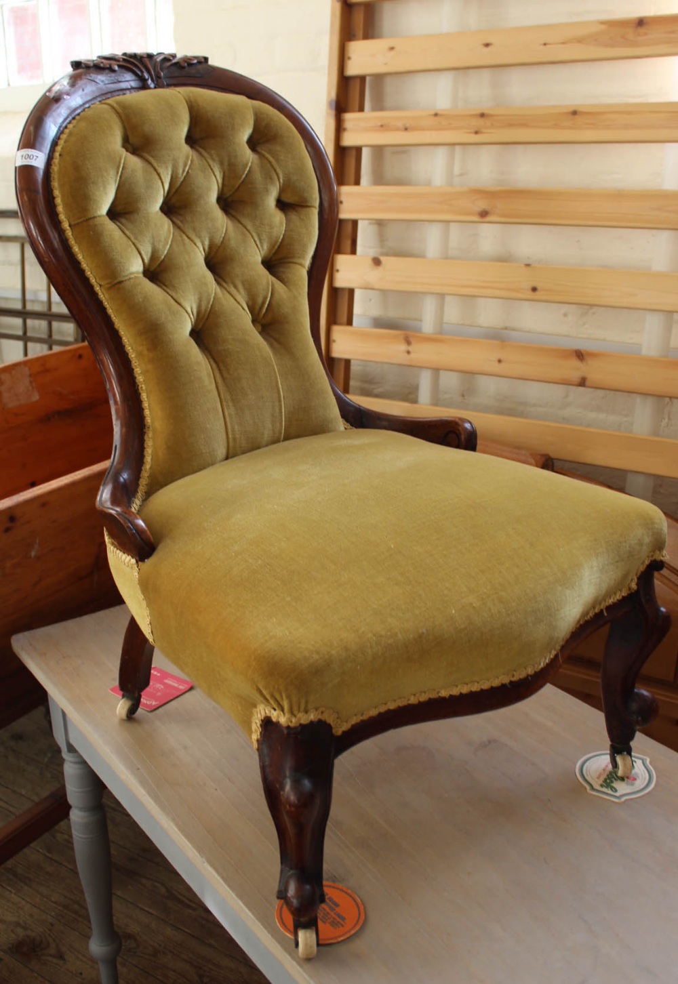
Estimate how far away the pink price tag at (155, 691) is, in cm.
108.3
